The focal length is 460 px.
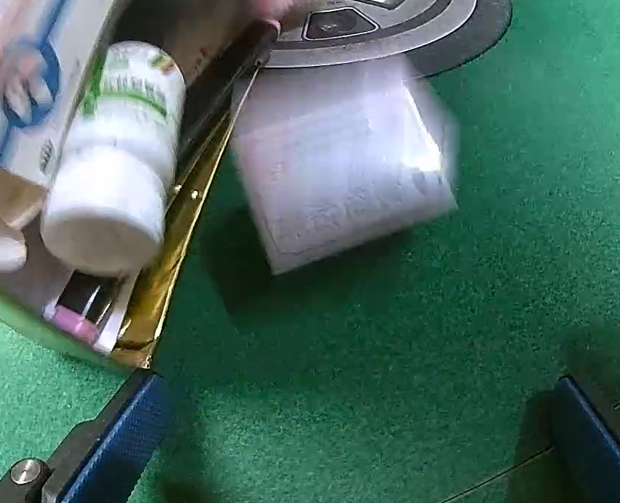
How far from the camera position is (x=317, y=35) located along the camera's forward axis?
0.21 metres

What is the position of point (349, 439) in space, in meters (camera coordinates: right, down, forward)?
(0.010, 0.049, 0.112)

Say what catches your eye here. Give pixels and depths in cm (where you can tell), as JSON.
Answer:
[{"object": "tilted gold tray", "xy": [173, 244]}, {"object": "toothpaste box", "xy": [68, 15]}, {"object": "green felt table", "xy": [514, 230], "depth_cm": 14.2}, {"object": "blurred white box", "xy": [343, 170]}, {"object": "gold-edged tray", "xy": [159, 281]}, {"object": "white pill bottle", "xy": [116, 162]}]

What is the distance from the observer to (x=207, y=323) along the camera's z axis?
0.441 feet

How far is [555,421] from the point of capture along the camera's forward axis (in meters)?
0.10

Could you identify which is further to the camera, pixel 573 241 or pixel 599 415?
pixel 573 241

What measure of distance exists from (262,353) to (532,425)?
0.258ft

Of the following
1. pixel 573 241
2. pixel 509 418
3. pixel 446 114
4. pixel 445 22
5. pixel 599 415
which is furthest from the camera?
pixel 445 22

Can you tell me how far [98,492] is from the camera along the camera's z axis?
73mm

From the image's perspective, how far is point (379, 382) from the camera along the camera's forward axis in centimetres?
12.0

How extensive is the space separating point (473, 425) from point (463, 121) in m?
0.12

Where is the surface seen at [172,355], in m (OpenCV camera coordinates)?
(-0.041, 0.031, 0.130)

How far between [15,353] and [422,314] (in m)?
0.14

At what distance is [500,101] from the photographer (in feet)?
0.58

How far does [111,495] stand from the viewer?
0.08m

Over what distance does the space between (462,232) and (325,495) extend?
0.09 meters

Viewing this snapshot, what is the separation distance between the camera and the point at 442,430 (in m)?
0.11

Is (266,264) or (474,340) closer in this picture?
(474,340)
